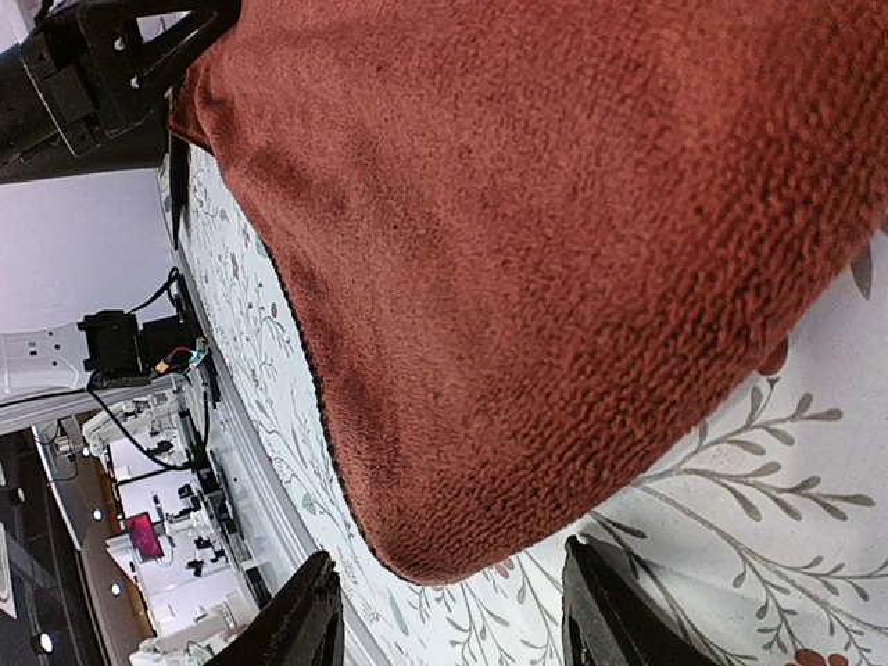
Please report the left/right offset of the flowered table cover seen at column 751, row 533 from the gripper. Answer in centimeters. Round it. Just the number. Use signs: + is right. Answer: +5
